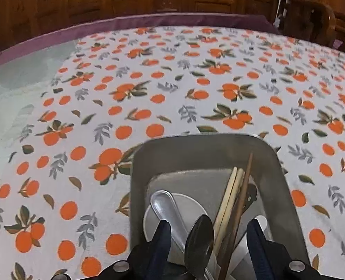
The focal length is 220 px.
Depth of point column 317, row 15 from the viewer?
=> 0.613 meters
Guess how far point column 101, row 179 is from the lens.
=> 0.221 meters
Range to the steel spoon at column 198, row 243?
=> 0.124 meters
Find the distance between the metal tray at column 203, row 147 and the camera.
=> 0.195 meters
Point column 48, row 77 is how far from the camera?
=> 0.387 meters
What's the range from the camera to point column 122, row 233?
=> 0.182 meters
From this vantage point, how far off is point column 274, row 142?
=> 0.248 meters
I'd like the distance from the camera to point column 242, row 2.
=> 0.968 meters
